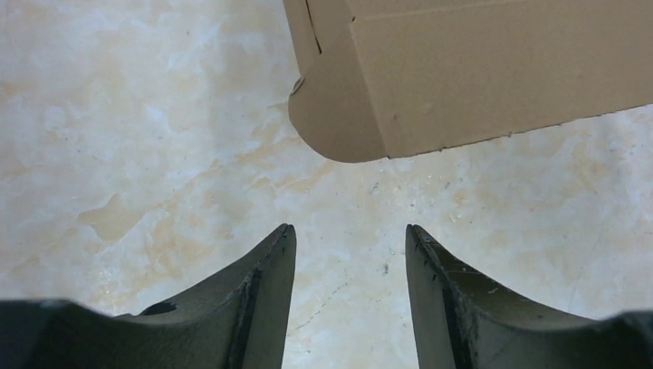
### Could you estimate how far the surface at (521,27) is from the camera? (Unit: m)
roughly 0.162 m

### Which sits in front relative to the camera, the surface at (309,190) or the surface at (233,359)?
the surface at (233,359)

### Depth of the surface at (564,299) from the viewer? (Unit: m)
roughly 0.323 m

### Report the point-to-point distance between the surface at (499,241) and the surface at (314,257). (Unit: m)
roughly 0.155 m

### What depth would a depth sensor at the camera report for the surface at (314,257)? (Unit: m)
roughly 0.296 m

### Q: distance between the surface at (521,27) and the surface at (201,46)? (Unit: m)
roughly 0.223 m

